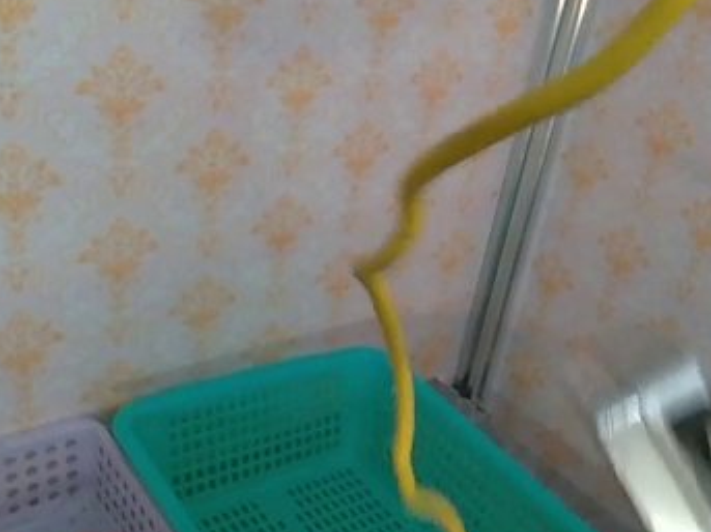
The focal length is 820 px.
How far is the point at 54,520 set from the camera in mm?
652

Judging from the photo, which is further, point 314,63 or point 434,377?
point 434,377

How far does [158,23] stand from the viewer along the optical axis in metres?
0.557

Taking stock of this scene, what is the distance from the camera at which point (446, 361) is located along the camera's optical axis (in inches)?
36.89

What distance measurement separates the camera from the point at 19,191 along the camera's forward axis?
0.552 metres

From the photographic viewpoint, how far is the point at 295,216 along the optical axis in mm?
704

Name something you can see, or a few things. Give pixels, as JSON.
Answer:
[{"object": "yellow cable", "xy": [403, 394]}]

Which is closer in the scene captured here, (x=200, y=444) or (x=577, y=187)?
(x=200, y=444)

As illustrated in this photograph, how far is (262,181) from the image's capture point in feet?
2.183

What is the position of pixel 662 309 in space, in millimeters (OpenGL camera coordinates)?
(292, -41, -753)

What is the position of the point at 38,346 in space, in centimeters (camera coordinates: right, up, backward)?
(-23.0, -6.0, -61.2)

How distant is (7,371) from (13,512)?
0.119 metres

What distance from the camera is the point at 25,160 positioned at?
1.791ft

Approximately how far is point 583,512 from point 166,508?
41.1cm

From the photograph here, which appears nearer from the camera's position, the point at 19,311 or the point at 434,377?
the point at 19,311

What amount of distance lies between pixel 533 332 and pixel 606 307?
104 millimetres

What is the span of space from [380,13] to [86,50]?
0.774 feet

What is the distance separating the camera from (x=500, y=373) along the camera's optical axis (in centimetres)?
93.6
